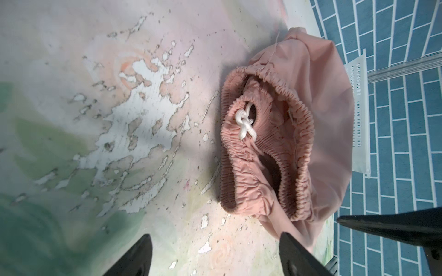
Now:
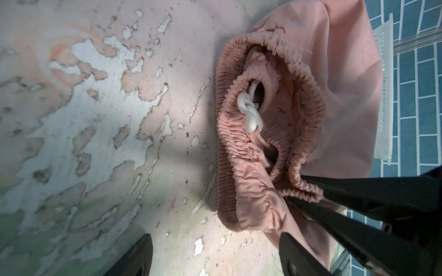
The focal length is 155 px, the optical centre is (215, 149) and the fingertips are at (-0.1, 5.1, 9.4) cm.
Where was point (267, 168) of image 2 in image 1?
[261, 168]
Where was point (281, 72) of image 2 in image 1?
[272, 95]
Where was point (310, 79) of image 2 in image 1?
[296, 100]
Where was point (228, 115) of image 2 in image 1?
[229, 126]
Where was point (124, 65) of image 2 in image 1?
[162, 78]
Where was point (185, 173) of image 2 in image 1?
[197, 161]
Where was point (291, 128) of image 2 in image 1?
[284, 140]
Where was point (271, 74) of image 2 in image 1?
[263, 98]
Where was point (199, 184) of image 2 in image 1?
[207, 171]
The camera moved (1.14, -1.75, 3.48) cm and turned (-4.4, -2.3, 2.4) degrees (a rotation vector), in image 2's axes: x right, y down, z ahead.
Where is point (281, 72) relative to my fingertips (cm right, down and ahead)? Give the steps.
Match in image 1: (272, 95)
Lens distortion: small
With the camera's turn undone = (272, 95) rotated by (4.4, 2.3, -2.4) degrees = (278, 78)
Parallax in y = 78 − 72 = 6 px, too small to triangulate
Depth by eye ≈ 11.7 cm
Right of the camera ≈ 5.0 cm
Down from the camera ≈ -5.4 cm
Offset = (right, down, depth) − fingertips = (5.0, -5.4, 11.7) − (-0.1, 5.1, 9.4) = (5.1, -10.5, 2.3) cm
Between the fingers? no
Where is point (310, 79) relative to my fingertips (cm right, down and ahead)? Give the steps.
Match in image 1: (296, 100)
Lens distortion: small
With the camera's turn undone = (296, 100) rotated by (4.4, 2.3, -2.4) degrees = (304, 82)
Parallax in x = 304 − 310 = -6 px, too small to triangulate
Depth by eye ≈ 10.6 cm
Right of the camera ≈ 6.5 cm
Down from the camera ≈ -4.5 cm
Offset = (right, down, depth) − fingertips = (6.5, -4.5, 10.6) − (-0.1, 5.1, 9.4) = (6.6, -9.6, 1.2) cm
Between the fingers? no
